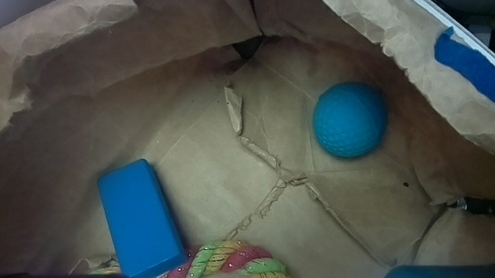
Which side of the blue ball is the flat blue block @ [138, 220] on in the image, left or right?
Left.

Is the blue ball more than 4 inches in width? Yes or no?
No.

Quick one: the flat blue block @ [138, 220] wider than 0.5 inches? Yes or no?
Yes.

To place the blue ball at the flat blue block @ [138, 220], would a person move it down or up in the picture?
Down.

